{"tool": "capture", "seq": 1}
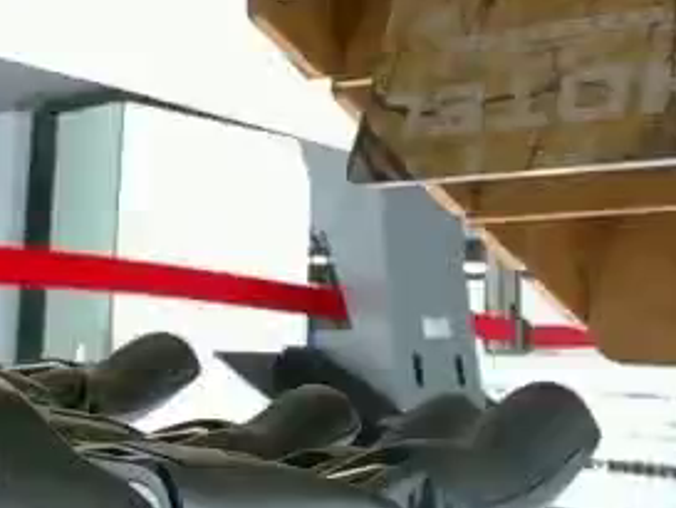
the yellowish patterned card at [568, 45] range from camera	141 millimeters
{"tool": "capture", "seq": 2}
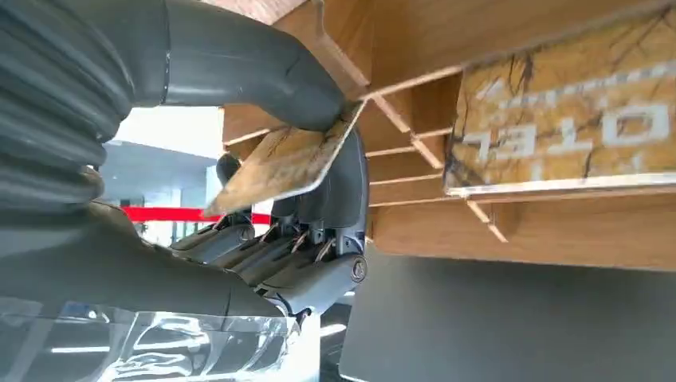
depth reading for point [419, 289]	255 millimeters
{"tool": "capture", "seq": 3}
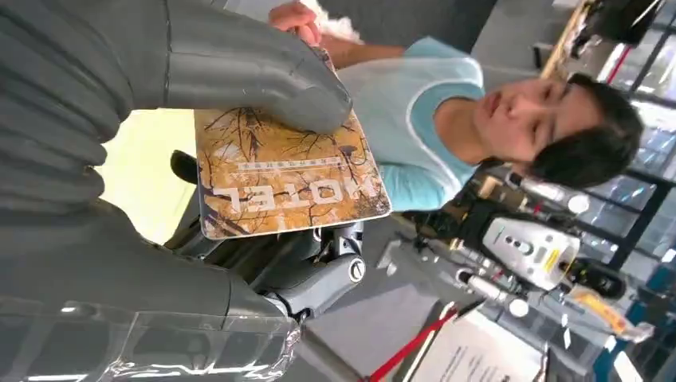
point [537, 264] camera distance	1589 millimeters
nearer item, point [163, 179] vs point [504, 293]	point [163, 179]
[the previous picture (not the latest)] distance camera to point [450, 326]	232 millimeters
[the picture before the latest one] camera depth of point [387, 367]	246 millimeters
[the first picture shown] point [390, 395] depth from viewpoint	1594 millimeters
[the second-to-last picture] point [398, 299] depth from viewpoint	262 millimeters
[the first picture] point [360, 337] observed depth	1647 millimeters
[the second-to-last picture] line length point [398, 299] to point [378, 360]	46 millimeters
